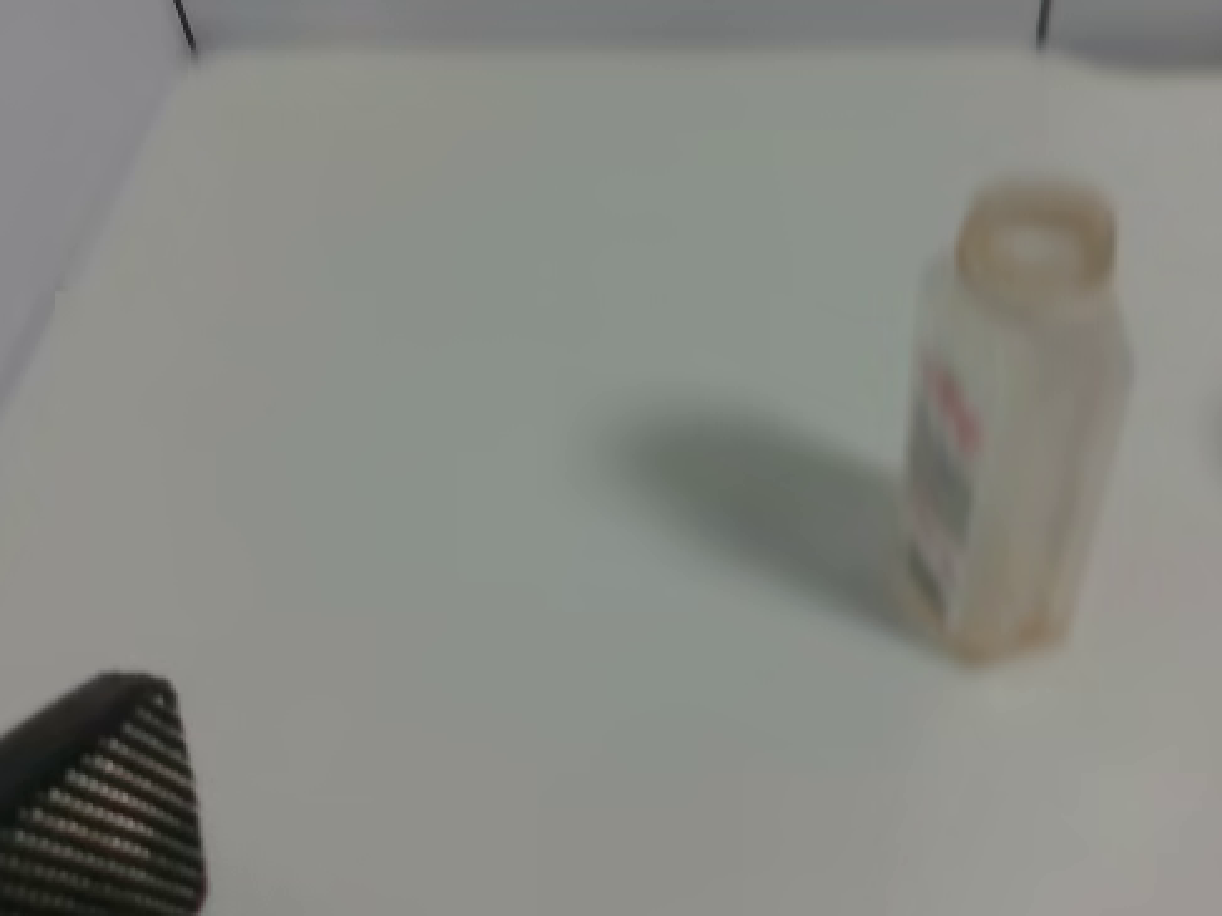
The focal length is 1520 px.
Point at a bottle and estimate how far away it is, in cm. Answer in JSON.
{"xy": [1017, 420], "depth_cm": 36.3}
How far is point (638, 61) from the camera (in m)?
0.706
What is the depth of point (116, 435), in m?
0.520
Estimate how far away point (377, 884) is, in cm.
38.7
